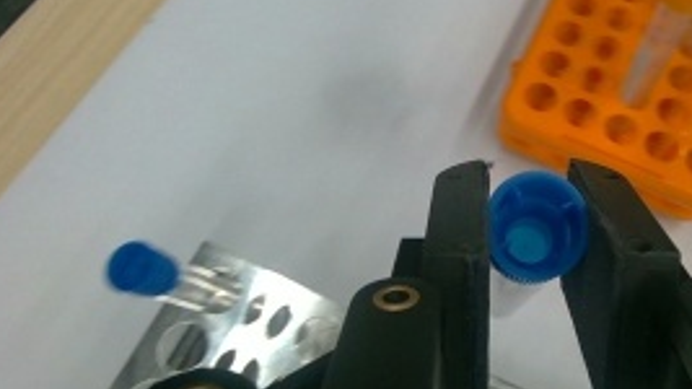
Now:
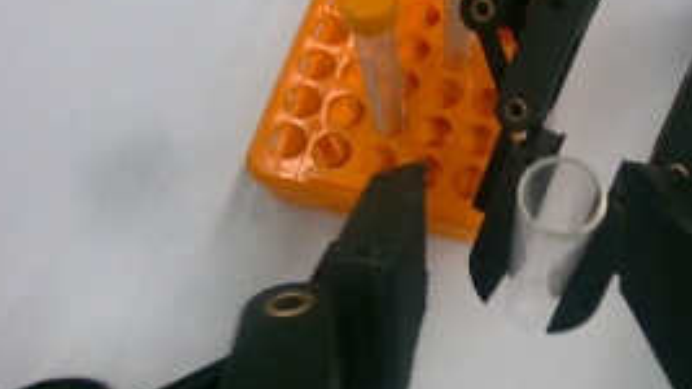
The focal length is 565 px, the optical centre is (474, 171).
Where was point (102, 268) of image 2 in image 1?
[341, 179]
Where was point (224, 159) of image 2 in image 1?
[452, 103]
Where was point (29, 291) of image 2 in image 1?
[279, 187]
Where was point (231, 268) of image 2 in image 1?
hidden
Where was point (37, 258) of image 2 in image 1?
[287, 159]
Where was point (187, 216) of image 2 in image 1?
[417, 148]
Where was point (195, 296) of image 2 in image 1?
[420, 220]
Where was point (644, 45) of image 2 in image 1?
out of view
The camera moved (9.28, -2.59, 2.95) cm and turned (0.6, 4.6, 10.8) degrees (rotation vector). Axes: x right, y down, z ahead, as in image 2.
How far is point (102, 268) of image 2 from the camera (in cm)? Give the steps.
Same point in image 1: (341, 179)
Lens distortion: small
With the camera's turn undone = (341, 179) rotated by (-0.6, -4.6, -10.8) degrees = (297, 215)
Parallax in x = 297 - 102 = 195 px
Pixels from centre = 297 - 474 = -177 px
Depth = (focal length * move right - pixels from centre * move ahead) / parallax = (565 * 9.28 - (-177) * 2.95) / 195 = (5243.2 - (-522.15)) / 195 = 5765.35 / 195 = 29.6 cm
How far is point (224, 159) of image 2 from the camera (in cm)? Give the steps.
Same point in image 1: (452, 103)
Lens distortion: small
With the camera's turn undone = (452, 103) rotated by (-0.6, -4.6, -10.8) degrees = (395, 118)
Parallax in x = 395 - 224 = 171 px
Pixels from centre = 395 - 474 = -79 px
Depth = (focal length * move right - pixels from centre * move ahead) / parallax = (565 * 9.28 - (-79) * 2.95) / 171 = (5243.2 - (-233.05)) / 171 = 5476.25 / 171 = 32.0 cm
